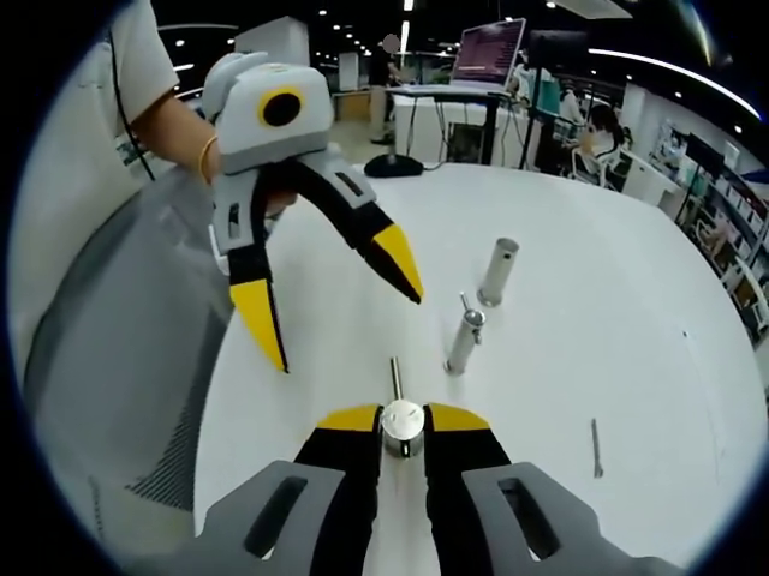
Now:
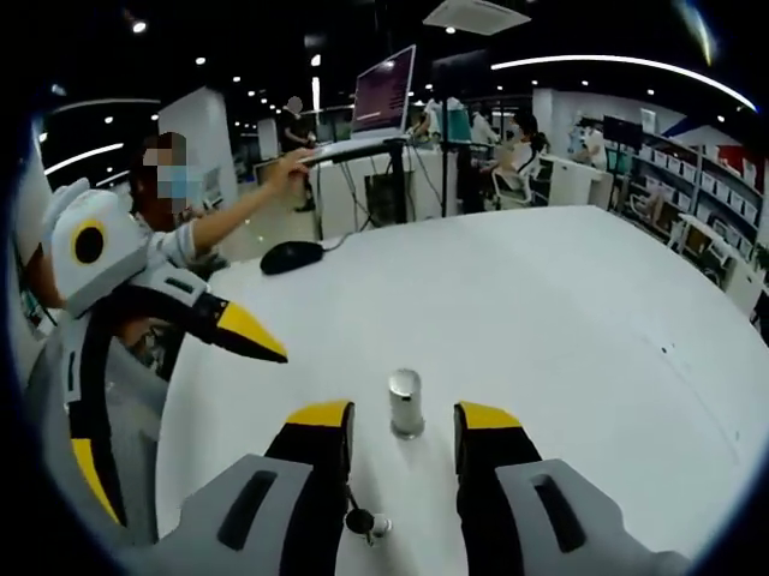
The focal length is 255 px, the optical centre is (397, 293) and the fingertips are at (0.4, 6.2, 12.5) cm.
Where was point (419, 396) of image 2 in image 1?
[513, 262]
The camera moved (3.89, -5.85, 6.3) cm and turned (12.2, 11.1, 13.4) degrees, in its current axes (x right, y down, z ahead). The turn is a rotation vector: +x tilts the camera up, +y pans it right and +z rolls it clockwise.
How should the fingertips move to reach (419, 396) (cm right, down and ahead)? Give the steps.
In image 1: (513, 262)
Lens distortion: too large to triangulate
Depth by eye ≈ 13.9 cm
Right of the camera ≈ 1.3 cm
Down from the camera ≈ 6.0 cm
From the fingertips = (right, down, depth) - fingertips = (1.3, 6.0, 13.9) - (0.4, 6.2, 12.5) = (0.9, -0.2, 1.4) cm
If I closed now, would that point be between the fingertips? maybe
